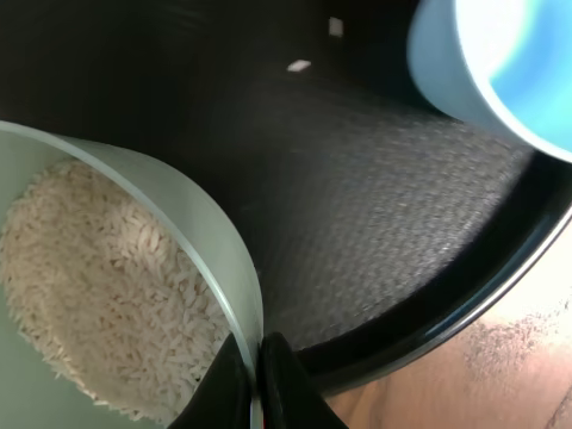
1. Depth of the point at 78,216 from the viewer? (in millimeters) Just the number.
108
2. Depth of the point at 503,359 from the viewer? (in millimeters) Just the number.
175
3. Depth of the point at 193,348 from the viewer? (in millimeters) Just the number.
108
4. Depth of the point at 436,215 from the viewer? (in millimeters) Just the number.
169
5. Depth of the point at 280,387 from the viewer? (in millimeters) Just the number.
65
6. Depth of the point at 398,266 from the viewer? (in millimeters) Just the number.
173
